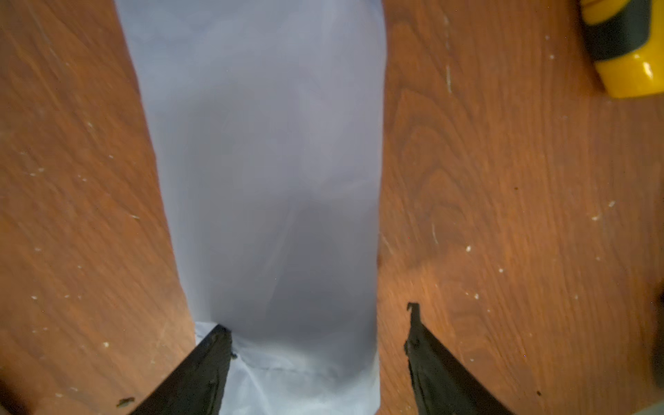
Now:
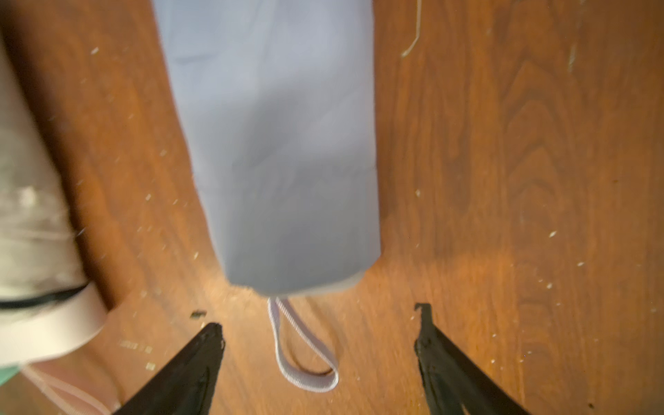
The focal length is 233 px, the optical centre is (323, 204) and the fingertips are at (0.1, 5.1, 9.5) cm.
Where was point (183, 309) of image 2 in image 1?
[108, 399]
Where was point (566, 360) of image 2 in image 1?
[507, 359]
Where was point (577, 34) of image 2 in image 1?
[448, 55]
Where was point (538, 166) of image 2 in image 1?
[440, 187]
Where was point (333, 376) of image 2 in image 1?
out of view
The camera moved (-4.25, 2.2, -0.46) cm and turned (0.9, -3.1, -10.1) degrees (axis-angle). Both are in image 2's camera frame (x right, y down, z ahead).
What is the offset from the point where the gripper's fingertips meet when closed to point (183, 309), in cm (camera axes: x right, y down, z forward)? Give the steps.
Match in image 1: (108, 399)
Lens distortion: small
Without the rotation = (108, 399) rotated by (-0.9, 3.1, 10.1) degrees = (99, 357)
Shift in x = 99 - 183 = -84 px
Pixels from centre = 99 - 323 = -224 px
Depth = (focal length * move right - pixels from centre * move ahead) / shift = (233 * (-4.25) - (-224) * (-0.46)) / (-84) = (-990.25 - 103.04) / (-84) = -1093.29 / (-84) = 13.0 cm
Right of the camera ~ -7.8 cm
Down from the camera ~ 5.4 cm
Offset = (right, down, depth) - fingertips = (-7.8, 5.4, 13.0) - (0.1, 5.1, 9.5) = (-7.9, 0.3, 3.5) cm
Would the fingertips close on that exact spot? no
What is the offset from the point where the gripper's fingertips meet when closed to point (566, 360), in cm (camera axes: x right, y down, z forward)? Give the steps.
Match in image 1: (507, 359)
Lens distortion: small
Without the rotation = (507, 359) rotated by (-0.9, 3.1, 10.1) degrees = (498, 404)
Shift in x = 498 - 566 = -68 px
Pixels from centre = 498 - 323 = 175 px
Depth = (focal length * move right - pixels from centre * move ahead) / shift = (233 * (-4.25) - 175 * (-0.46)) / (-68) = (-990.25 - (-80.5)) / (-68) = -909.75 / (-68) = 13.4 cm
Right of the camera ~ 14.0 cm
Down from the camera ~ 8.4 cm
Offset = (right, down, depth) - fingertips = (14.0, 8.4, 13.4) - (0.1, 5.1, 9.5) = (13.9, 3.3, 3.9) cm
Would the fingertips close on that exact spot? no
